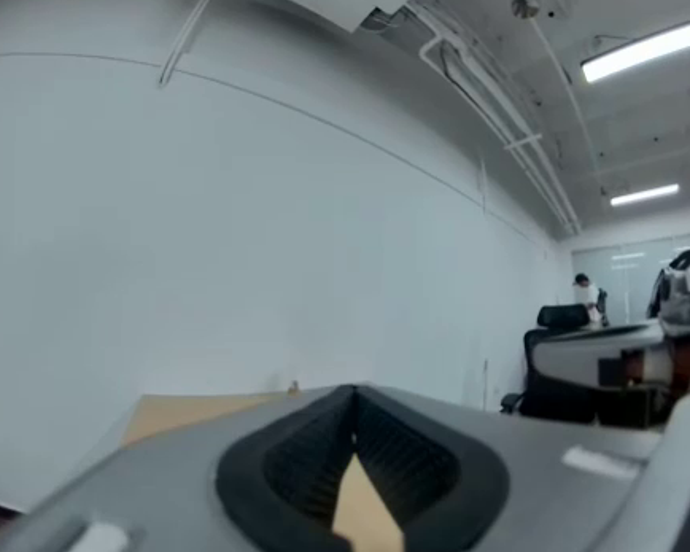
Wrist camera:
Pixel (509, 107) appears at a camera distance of 1.4 m.
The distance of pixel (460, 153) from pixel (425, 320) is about 1.6 m.
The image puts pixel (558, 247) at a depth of 4.0 m.
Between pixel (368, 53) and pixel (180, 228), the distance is 1.8 m.
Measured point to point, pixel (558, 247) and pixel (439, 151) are 4.3 m apart.
